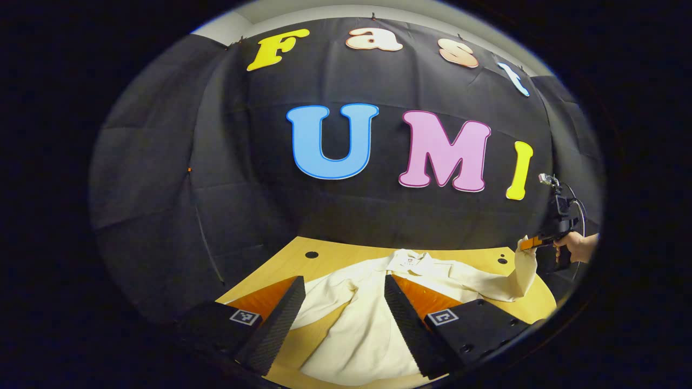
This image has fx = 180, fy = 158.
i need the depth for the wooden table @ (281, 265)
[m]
0.569 metres
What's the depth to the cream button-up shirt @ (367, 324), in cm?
29.3 centimetres
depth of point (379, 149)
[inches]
22.2 inches
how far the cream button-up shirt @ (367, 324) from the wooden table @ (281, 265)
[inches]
15.9 inches
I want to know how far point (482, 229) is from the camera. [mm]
564 millimetres
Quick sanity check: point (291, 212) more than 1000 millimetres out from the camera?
nope
